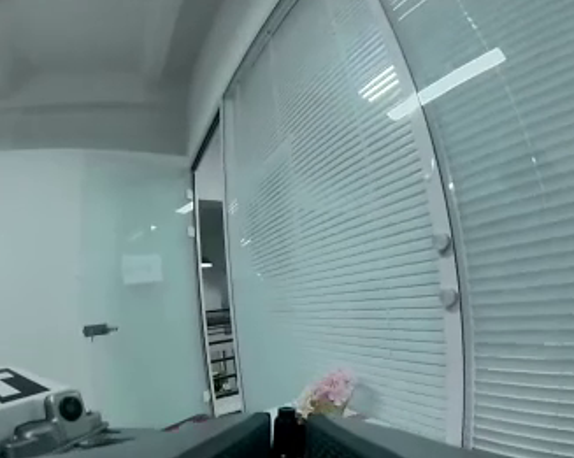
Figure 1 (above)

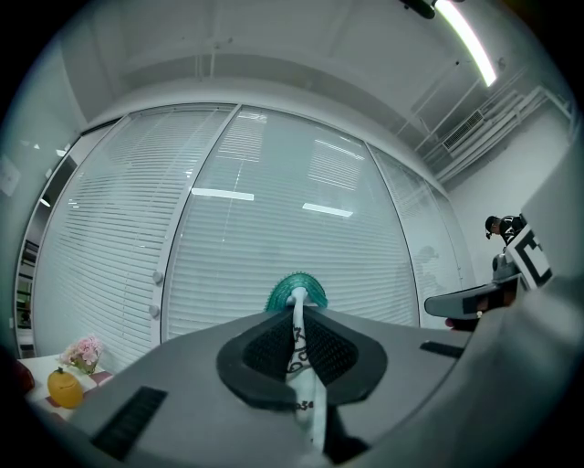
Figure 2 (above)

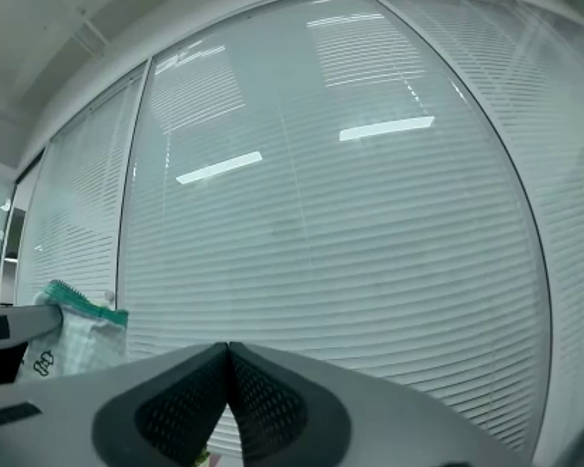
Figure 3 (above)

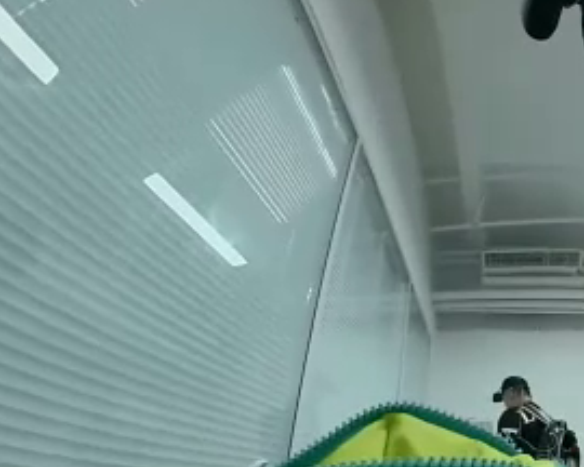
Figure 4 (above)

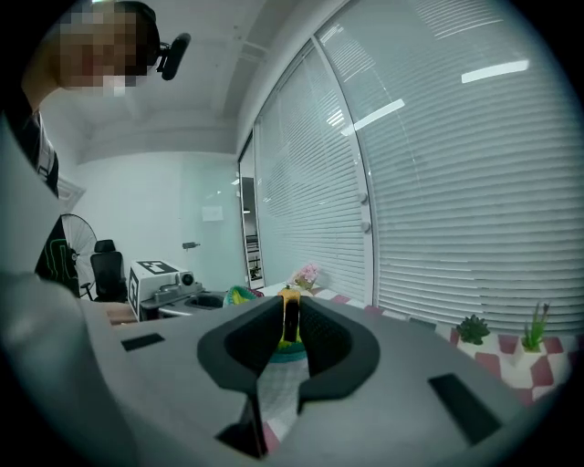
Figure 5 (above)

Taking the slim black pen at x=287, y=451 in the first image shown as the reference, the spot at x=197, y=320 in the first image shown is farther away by 195.1 centimetres.
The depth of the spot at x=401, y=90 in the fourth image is 226.9 centimetres.
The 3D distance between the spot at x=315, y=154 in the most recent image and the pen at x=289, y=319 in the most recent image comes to 69.4 centimetres.
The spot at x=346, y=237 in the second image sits 56.4 centimetres from the camera.
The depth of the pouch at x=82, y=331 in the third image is 12.4 centimetres.
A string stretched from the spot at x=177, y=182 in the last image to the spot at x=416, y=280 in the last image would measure 257.4 centimetres.
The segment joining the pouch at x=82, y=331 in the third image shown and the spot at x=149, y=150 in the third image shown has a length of 67.8 centimetres.
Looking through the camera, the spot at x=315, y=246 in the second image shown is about 50.9 centimetres away.
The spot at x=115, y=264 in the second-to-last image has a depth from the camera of 50.5 centimetres.
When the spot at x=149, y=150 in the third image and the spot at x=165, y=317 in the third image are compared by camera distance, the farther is the spot at x=149, y=150 in the third image.
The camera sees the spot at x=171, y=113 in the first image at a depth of 249.7 centimetres.
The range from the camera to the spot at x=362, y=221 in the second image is 62.9 centimetres.
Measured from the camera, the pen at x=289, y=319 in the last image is 9.4 centimetres away.
